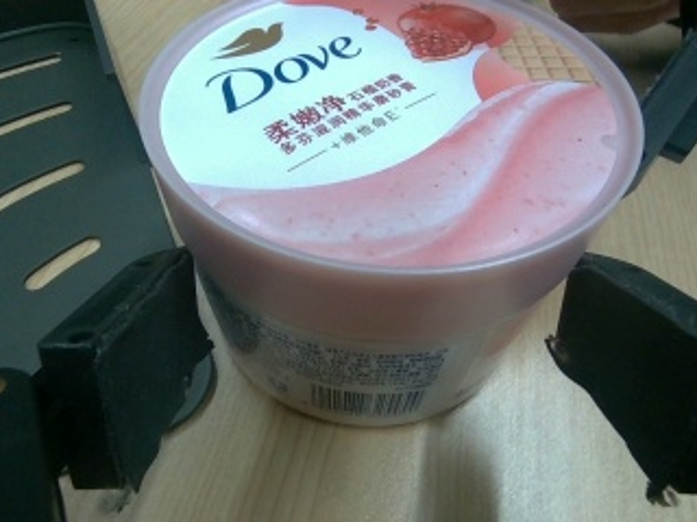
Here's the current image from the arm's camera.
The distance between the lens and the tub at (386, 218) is 6.6cm.
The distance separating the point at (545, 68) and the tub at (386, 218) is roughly 4.8cm.
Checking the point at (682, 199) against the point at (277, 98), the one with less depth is the point at (277, 98).
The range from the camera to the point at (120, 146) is 18.0cm.
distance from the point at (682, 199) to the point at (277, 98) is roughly 17.1cm
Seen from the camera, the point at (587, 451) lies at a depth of 12.2cm.
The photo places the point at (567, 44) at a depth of 9.2cm.
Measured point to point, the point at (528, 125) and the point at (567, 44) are 2.6cm apart.
